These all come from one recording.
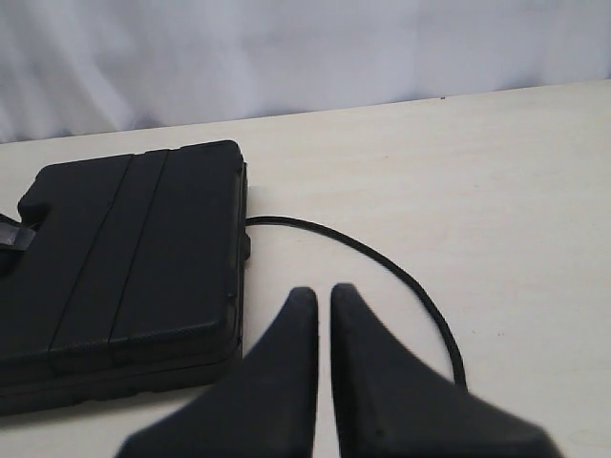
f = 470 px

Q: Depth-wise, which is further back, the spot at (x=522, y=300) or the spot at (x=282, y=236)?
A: The spot at (x=282, y=236).
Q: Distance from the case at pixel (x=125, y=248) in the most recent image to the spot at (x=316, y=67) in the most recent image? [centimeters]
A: 42.4 cm.
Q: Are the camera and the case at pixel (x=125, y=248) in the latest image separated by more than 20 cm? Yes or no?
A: Yes.
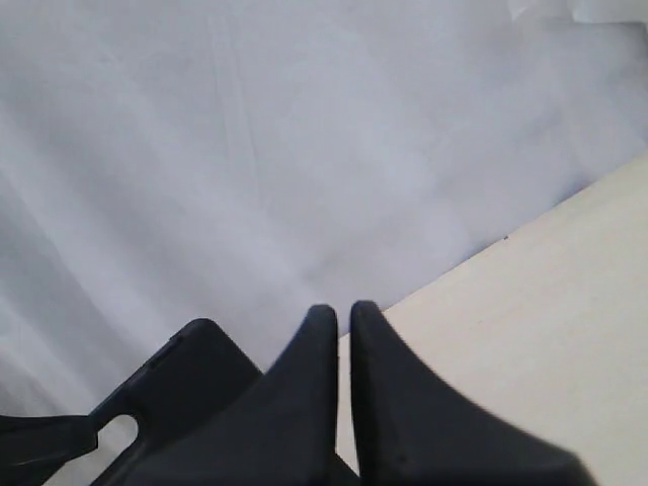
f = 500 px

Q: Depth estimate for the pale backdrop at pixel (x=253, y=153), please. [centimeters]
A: 69.2 cm.
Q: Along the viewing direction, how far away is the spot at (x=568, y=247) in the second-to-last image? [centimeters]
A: 40.1 cm.
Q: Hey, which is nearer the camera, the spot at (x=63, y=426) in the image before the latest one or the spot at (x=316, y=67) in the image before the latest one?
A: The spot at (x=63, y=426) in the image before the latest one.
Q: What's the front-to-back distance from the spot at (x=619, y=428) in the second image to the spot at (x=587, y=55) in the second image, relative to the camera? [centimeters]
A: 30.6 cm.
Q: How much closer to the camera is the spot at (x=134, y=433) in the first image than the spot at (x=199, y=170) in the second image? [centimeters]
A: 38.8 cm.
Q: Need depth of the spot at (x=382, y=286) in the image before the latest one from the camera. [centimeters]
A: 39.0 cm.
